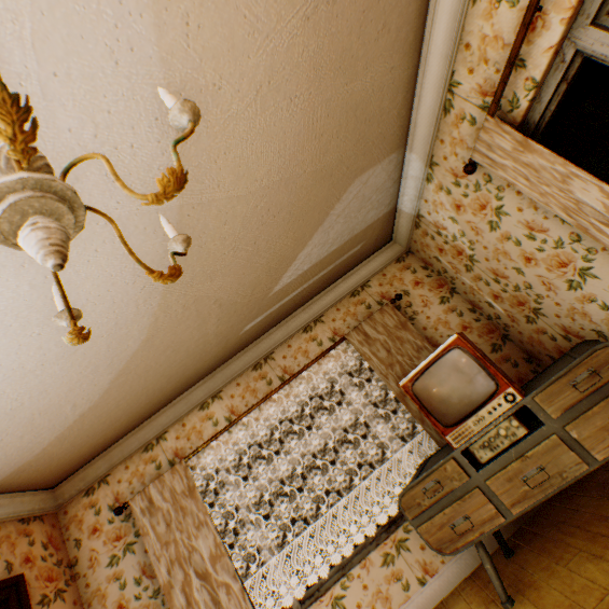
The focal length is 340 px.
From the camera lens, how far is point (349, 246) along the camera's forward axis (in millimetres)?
4191

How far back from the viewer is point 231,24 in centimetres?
164

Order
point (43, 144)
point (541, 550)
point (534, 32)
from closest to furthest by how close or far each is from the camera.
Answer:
point (43, 144)
point (534, 32)
point (541, 550)

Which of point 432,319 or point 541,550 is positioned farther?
point 432,319

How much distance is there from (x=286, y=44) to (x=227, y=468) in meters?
4.12

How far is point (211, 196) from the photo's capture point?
236 centimetres

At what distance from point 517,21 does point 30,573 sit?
5.99m

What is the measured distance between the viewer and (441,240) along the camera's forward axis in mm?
4052

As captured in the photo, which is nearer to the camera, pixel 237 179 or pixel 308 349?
pixel 237 179

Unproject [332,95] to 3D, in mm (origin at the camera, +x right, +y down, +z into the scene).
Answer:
(193, -1455, 2343)

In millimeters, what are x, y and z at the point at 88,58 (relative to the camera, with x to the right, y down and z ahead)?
(-921, -1051, 1414)

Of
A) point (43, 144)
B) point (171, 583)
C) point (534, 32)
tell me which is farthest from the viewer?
point (171, 583)

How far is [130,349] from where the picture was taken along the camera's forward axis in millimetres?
3073

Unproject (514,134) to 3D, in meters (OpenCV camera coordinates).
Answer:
(1.43, -1.17, 2.34)

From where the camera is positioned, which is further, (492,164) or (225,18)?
(492,164)

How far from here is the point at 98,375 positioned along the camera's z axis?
3064mm

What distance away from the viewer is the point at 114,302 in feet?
8.31

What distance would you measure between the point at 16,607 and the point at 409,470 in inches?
152

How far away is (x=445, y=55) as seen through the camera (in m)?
2.47

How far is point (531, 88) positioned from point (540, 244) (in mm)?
1246

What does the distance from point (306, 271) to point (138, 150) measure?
2395 millimetres

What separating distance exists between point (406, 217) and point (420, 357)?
1.71 metres

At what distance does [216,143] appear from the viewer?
2076 mm
